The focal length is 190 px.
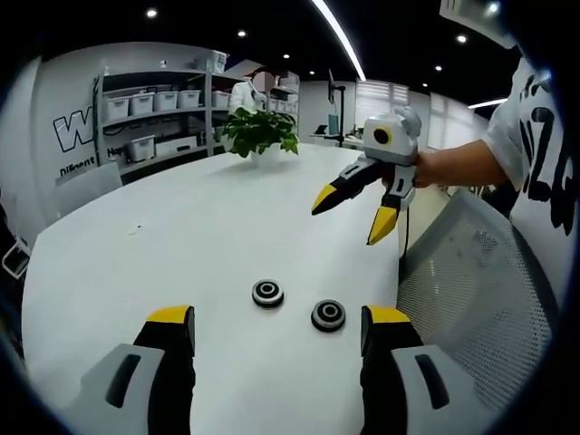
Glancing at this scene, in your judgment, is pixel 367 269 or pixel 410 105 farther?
pixel 410 105

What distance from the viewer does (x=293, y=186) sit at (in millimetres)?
680

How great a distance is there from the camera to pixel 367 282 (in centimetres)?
28.4

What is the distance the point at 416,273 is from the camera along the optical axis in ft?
0.904

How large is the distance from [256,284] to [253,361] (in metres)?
0.110

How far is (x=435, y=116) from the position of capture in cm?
349.1

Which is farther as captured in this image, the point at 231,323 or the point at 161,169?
the point at 161,169

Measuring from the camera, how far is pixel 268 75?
9.727 feet

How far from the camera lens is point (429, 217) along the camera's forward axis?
2.054m

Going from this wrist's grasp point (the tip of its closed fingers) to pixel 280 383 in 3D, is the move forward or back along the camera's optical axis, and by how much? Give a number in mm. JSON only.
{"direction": "forward", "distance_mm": 33}

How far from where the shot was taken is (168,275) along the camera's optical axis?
27.7cm

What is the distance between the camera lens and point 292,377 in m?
0.156

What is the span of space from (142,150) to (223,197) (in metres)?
1.966

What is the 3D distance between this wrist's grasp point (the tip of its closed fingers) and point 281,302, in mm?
143

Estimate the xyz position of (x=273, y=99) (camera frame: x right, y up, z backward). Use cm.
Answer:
(-26.0, 249.2, -335.1)

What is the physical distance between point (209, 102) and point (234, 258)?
2.545 meters

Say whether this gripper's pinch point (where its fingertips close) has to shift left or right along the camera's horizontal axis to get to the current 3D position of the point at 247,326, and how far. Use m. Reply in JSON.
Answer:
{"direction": "left", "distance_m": 0.052}

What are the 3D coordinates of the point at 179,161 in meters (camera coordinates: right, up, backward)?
(-1.549, 0.870, -2.406)

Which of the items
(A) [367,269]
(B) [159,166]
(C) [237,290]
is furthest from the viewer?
(B) [159,166]

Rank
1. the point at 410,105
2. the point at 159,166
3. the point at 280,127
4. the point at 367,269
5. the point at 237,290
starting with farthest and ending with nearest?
the point at 410,105, the point at 159,166, the point at 280,127, the point at 367,269, the point at 237,290

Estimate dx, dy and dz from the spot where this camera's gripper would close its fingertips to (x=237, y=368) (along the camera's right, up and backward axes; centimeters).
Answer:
(-5.7, -10.4, -4.6)

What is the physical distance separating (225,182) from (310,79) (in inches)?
230.85

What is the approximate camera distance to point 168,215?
467 mm

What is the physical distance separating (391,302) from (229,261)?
278mm

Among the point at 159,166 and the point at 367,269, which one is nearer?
the point at 367,269

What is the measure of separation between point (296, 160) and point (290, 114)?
358.9 centimetres

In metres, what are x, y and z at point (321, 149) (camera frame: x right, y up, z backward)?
(0.312, 0.638, -1.595)
